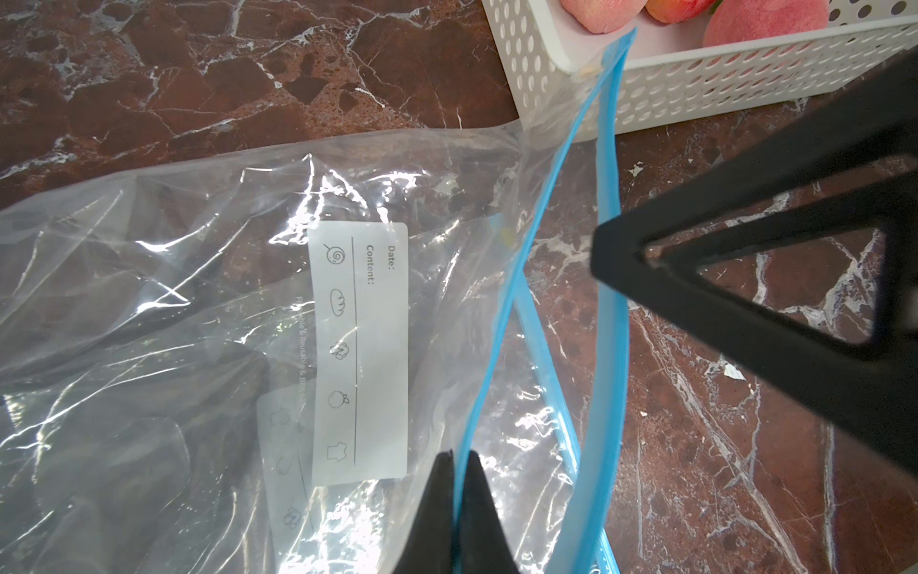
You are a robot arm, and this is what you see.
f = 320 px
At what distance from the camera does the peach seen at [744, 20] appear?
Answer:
24.0 centimeters.
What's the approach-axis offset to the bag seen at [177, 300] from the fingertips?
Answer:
11.9 centimeters.
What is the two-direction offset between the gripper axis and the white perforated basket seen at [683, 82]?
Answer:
Right 15.1 centimeters and up 10.4 centimeters.
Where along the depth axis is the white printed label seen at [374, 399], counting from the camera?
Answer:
19.9 centimeters.
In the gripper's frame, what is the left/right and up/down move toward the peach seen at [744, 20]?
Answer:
Right 21.4 centimeters and up 14.5 centimeters.
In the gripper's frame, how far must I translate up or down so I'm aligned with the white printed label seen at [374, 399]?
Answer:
Down 6.1 centimeters.
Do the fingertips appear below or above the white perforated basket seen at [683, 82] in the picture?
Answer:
Below.
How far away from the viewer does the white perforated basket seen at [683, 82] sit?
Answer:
21.4 centimeters.
